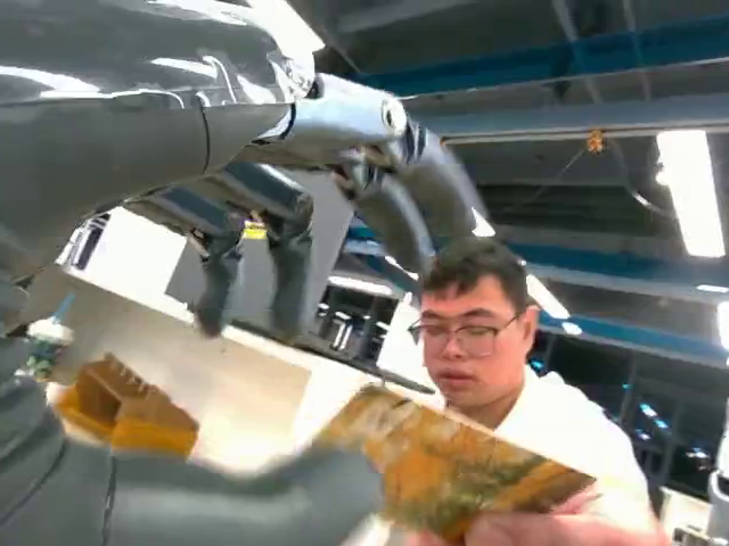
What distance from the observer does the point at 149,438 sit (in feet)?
2.62

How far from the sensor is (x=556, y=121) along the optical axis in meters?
2.32

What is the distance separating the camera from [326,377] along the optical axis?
0.49 m

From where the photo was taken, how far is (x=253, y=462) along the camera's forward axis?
0.75 m

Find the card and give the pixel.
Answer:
(451, 466)
